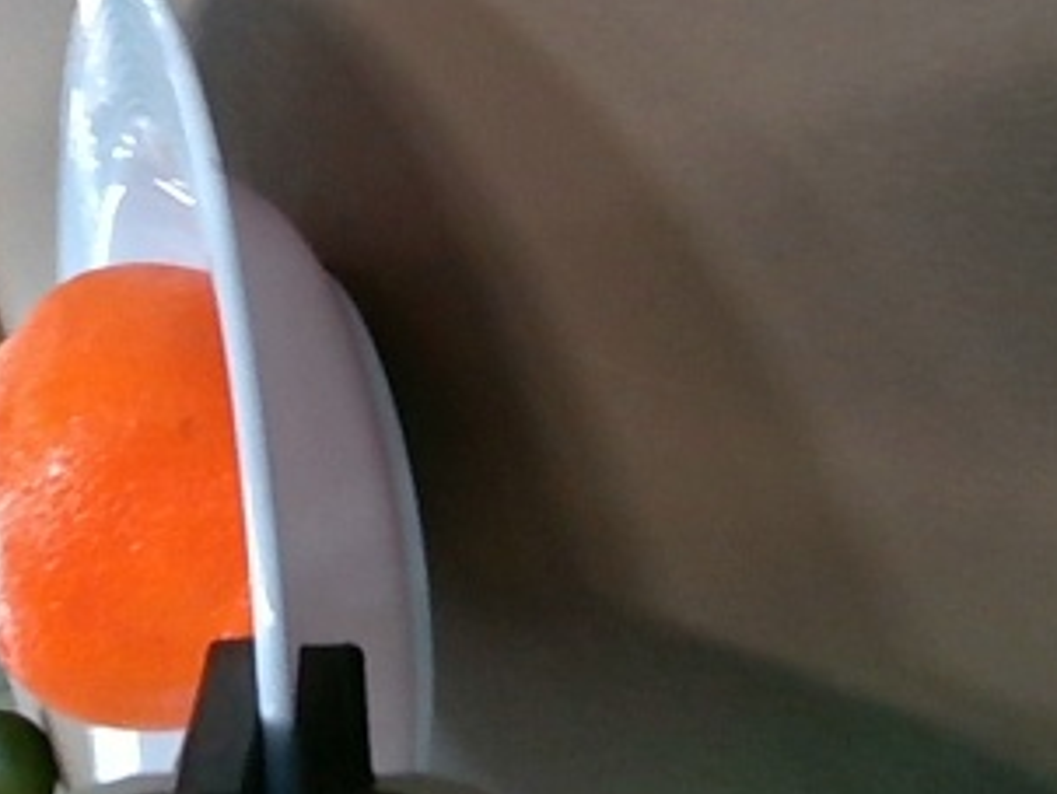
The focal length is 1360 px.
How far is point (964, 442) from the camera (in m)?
0.119
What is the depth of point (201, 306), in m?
0.208
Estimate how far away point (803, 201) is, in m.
0.129
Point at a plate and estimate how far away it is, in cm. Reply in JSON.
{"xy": [145, 194], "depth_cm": 25.8}
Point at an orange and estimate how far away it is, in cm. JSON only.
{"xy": [113, 484], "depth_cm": 19.3}
